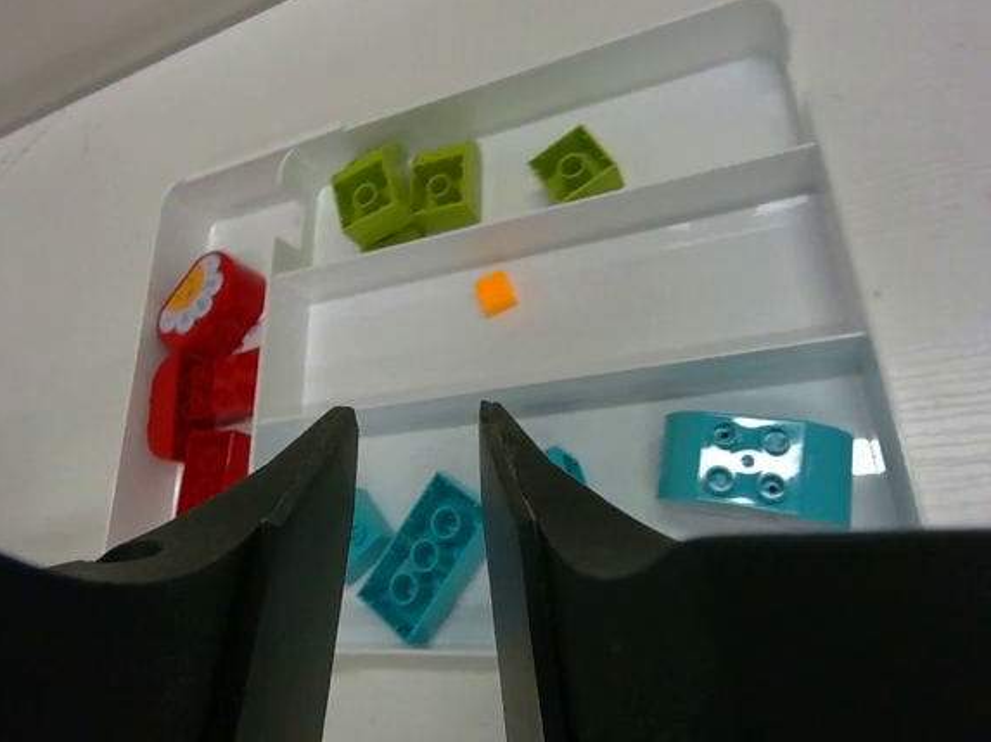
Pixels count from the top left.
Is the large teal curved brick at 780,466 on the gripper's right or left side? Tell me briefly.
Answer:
Right!
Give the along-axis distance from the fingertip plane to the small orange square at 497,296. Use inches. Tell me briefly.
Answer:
About 5.6 in.
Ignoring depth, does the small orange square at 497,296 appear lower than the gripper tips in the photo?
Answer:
No.
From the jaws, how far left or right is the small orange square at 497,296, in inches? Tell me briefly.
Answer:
Should be 1.3 in right.
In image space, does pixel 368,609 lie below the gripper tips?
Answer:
Yes.
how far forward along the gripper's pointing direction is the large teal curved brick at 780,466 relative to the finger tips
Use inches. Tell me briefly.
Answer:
About 1.1 in.
